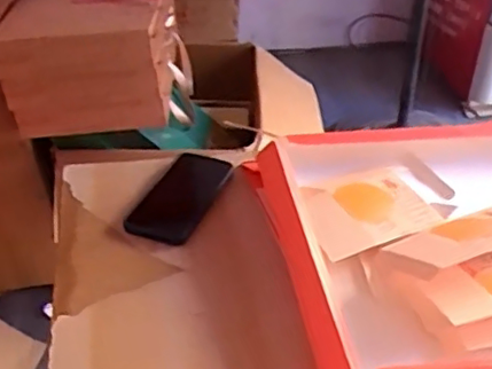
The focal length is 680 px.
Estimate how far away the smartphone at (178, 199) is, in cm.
78.7
